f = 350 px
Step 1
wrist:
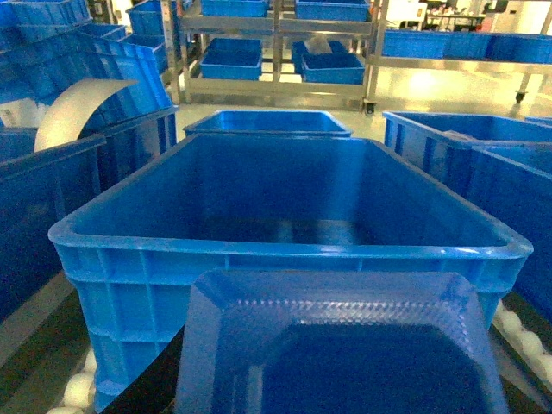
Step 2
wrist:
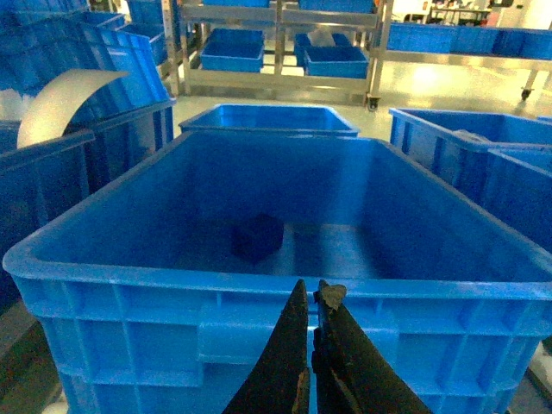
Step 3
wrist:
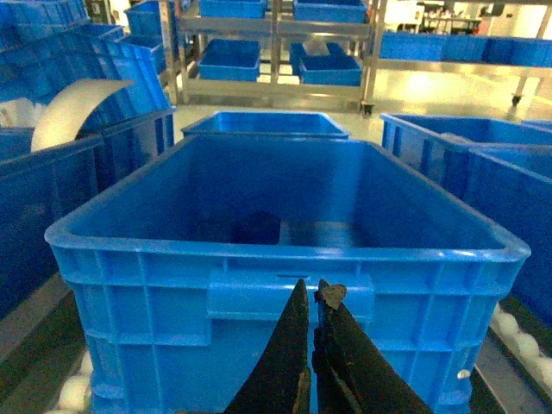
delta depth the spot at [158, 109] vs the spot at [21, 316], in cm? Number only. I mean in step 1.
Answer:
49.4
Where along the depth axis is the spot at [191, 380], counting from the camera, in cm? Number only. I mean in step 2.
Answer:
20.6
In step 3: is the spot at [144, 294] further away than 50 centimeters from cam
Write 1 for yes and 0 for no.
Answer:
0
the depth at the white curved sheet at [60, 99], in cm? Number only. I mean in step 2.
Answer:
49.3
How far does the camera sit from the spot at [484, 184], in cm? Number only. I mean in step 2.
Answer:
54.8
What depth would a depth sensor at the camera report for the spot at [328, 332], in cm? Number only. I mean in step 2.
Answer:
8.3
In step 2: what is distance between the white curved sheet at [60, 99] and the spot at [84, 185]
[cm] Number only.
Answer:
12.4
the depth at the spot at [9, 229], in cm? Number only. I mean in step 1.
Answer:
37.9
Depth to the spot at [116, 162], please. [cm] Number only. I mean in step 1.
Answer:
63.2
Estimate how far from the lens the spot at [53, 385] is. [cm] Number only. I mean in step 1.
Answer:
32.1
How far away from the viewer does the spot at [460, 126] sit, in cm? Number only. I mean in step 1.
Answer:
103.6
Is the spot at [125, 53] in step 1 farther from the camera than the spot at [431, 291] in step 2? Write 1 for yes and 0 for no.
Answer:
1
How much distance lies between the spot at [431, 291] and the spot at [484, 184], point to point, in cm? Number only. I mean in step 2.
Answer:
45.1
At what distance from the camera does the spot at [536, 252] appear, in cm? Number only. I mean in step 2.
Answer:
22.3
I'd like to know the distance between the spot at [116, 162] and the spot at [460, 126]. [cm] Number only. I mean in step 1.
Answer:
94.0
